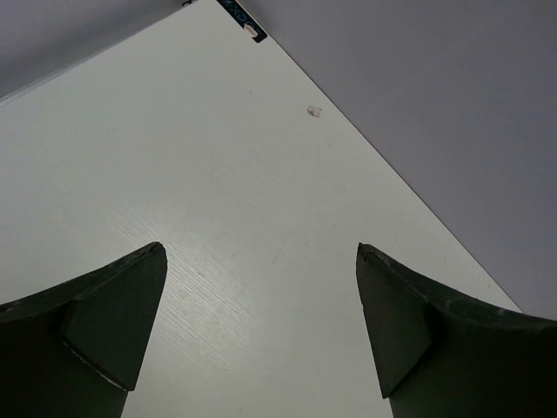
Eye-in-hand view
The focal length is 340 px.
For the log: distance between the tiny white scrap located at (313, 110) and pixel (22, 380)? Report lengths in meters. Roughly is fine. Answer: 0.59 m
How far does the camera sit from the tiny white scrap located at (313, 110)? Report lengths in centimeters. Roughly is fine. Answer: 61 cm
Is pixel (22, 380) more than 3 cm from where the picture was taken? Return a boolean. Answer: true
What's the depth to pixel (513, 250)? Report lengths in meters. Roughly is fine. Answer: 0.63 m
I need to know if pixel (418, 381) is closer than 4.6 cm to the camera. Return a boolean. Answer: false
